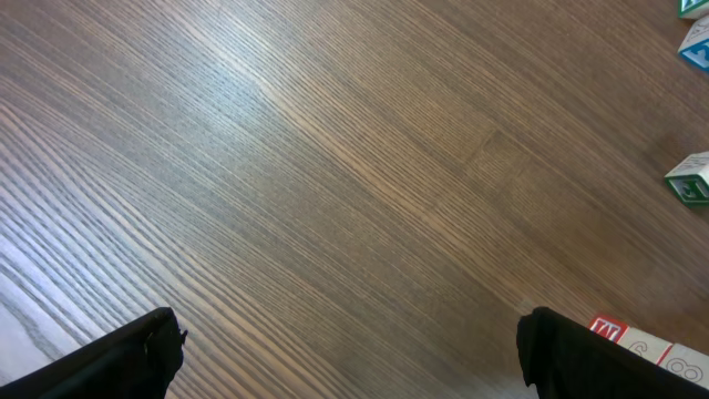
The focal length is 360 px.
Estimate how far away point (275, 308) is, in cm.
26.7
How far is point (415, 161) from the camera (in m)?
0.28
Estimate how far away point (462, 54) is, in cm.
28.4
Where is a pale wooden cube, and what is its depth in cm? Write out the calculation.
Position in the image: (688, 177)
Opposite edges: (686, 159), (686, 205)
Apparent size = 205 - 159 = 46 px
Actual size ≈ 3.8 cm
Distance = focal length * actual size / apparent size = 360 * 3.8 / 46 = 29.7 cm
